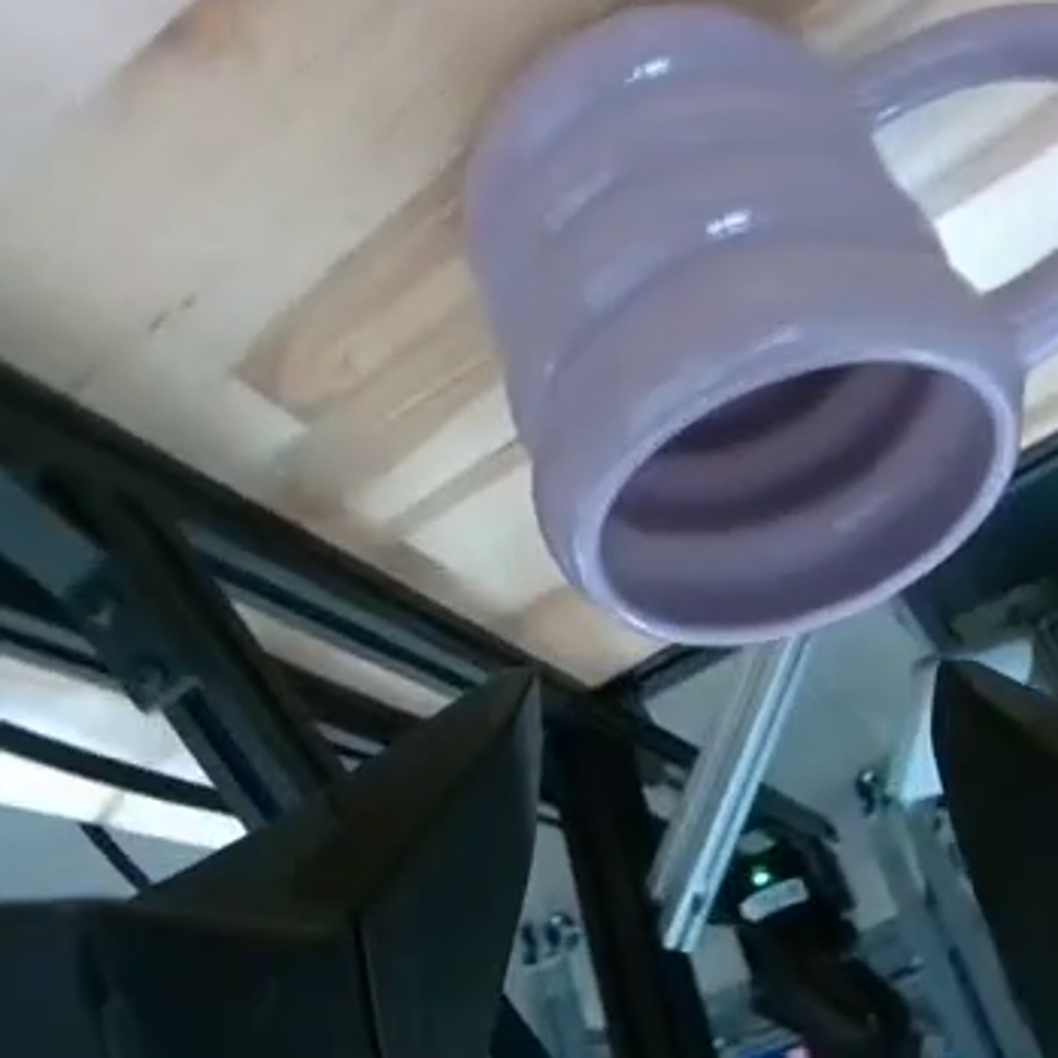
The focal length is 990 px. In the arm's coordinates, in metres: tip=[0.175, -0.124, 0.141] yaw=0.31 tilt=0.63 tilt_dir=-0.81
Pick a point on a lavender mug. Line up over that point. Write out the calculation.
Lavender mug: pixel (765, 365)
Where the gripper would land: (595, 374)
Error right in the image ≈ 0.021 m
Error up in the image ≈ 0.006 m
Image right, in the arm's axes = (cos(yaw), sin(yaw)) = (cos(0.31), sin(0.31)) = (0.952, 0.305)
Image up, in the arm's axes = (-sin(yaw), cos(yaw)) = (-0.305, 0.952)
Move = error right × image right + error up × image up = 0.021 × (0.952, 0.305) + 0.006 × (-0.305, 0.952) = (0.018, 0.012) m
Target = tip + move = (0.175, -0.124) + (0.018, 0.012) = (0.193, -0.112) m
Distance to move = √(0.018² + 0.012²) = 0.022 m
Lined up already (within 0.02 m)? 0.022 ≥ 0.02, so no
